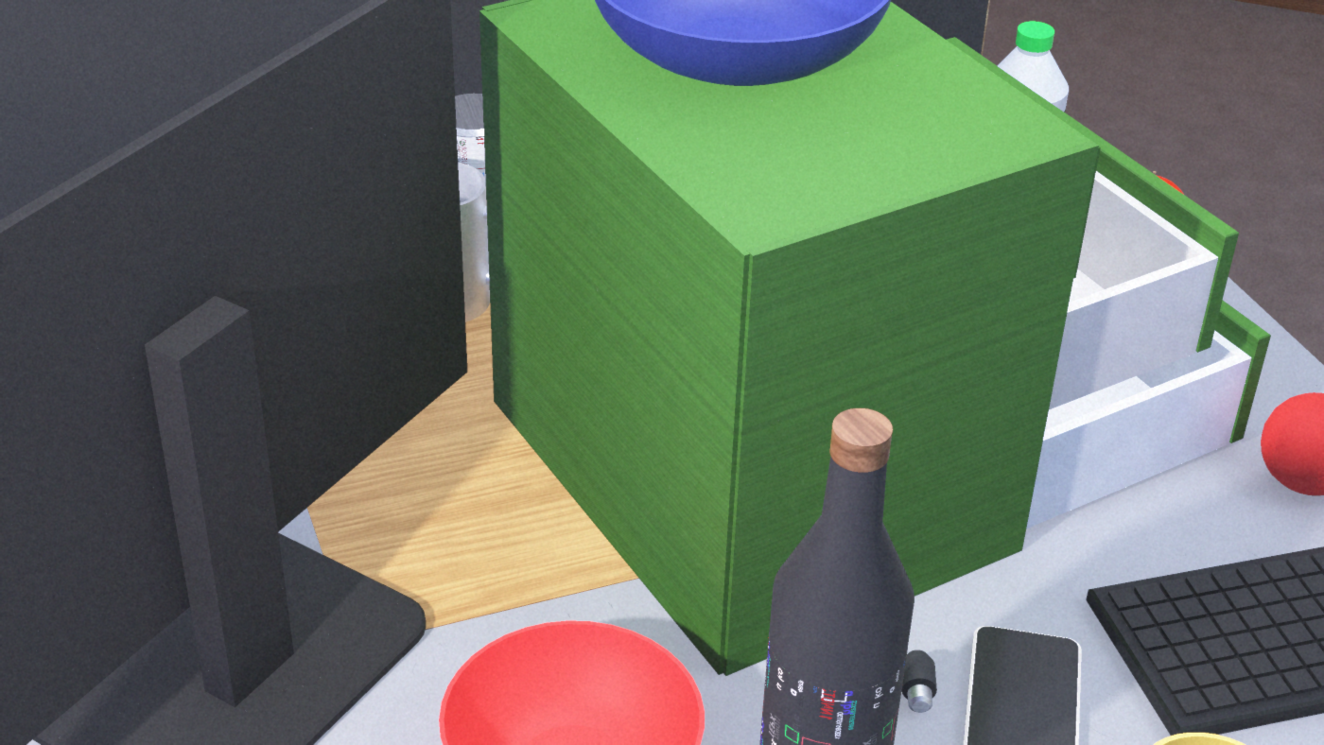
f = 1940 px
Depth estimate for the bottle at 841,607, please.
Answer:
1.00 m
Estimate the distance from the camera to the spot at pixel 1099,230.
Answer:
1.38 m
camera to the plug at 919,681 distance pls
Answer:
1.22 m
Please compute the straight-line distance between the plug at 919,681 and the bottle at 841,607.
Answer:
0.23 m
